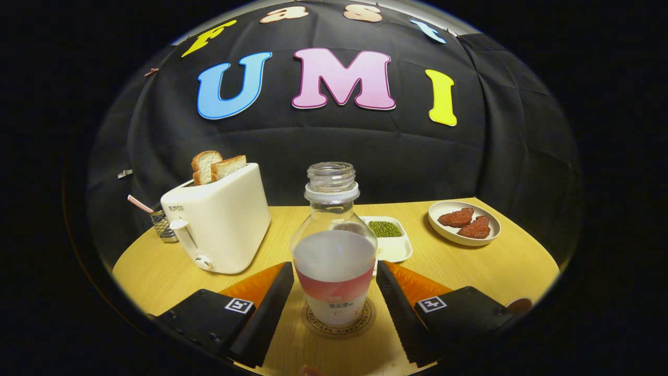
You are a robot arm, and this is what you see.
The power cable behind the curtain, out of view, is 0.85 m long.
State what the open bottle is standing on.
A round coaster

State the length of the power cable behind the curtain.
The power cable behind the curtain is 0.85 m long.

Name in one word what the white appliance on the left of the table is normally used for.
Toasting

Relative to the white toaster near <219, 219>, how far back does the white tray near <394, 245> sit, in meters? Round it.
0.10 metres.

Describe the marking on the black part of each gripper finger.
Each one has a small square black-and-white marker.

